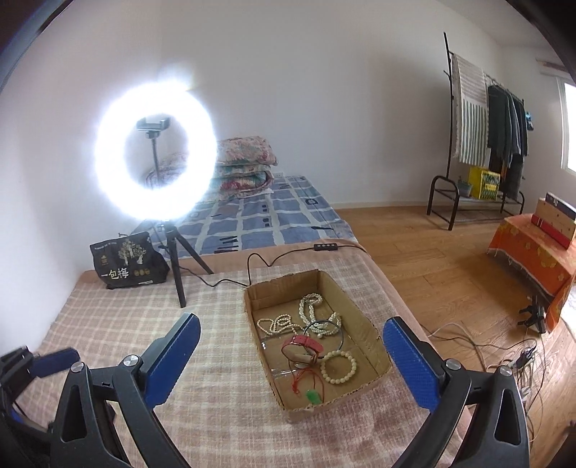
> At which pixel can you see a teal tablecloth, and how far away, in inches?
This image doesn't seem to have a teal tablecloth in it.
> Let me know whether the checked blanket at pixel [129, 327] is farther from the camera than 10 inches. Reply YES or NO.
YES
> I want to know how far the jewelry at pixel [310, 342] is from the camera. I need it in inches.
approximately 12.2 inches
